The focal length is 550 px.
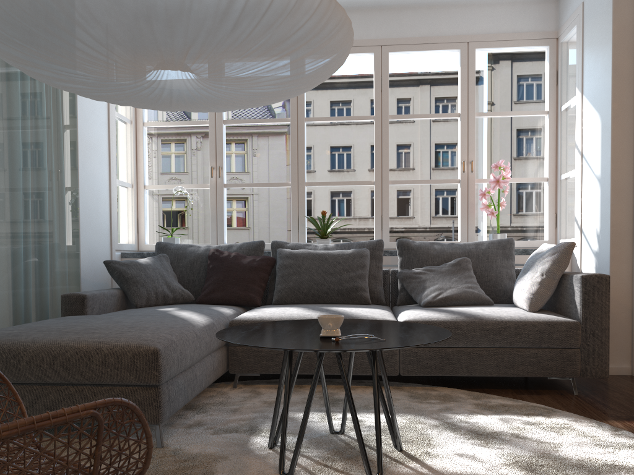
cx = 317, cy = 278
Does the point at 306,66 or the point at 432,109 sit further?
the point at 432,109

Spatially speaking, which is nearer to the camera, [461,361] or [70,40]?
[70,40]

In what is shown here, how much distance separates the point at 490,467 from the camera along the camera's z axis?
6.21 feet

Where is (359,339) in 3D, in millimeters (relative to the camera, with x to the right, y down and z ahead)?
(138, 199, 1778)

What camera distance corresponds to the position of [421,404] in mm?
2721

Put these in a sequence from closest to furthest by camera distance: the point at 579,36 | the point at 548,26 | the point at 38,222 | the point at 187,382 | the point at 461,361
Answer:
the point at 187,382
the point at 461,361
the point at 38,222
the point at 579,36
the point at 548,26

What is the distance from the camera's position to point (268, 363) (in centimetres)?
305

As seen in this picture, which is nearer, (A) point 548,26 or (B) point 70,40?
(B) point 70,40

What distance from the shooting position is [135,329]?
2380 millimetres

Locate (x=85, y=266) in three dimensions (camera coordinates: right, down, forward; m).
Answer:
(-1.61, -0.09, 3.80)

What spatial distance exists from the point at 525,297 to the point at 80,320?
243 centimetres

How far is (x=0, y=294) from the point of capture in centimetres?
291

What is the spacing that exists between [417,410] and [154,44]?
6.26 ft

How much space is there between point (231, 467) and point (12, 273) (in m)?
1.90

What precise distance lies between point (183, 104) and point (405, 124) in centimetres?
5756

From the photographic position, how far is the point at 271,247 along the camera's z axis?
4.00m

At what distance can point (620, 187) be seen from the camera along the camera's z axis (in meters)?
3.41

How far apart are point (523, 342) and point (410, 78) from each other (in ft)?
191

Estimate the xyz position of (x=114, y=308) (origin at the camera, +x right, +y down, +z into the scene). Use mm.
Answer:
(-1269, 190, 3426)

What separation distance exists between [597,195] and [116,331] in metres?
3.09

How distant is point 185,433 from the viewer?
2.29 meters

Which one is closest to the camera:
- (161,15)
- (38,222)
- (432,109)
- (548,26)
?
(161,15)

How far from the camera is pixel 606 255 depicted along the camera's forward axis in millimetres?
3480
